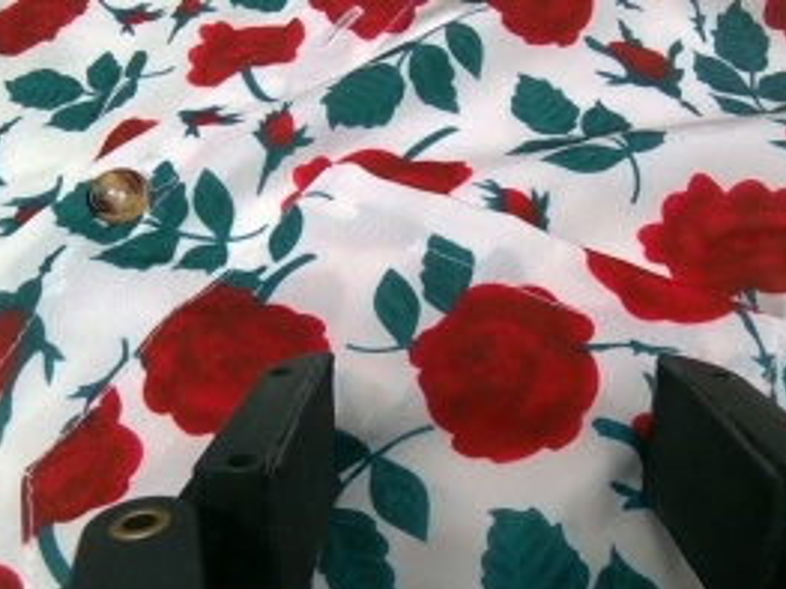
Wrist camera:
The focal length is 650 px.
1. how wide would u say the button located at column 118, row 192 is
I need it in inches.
0.5 in.
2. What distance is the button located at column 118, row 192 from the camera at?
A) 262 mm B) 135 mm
B
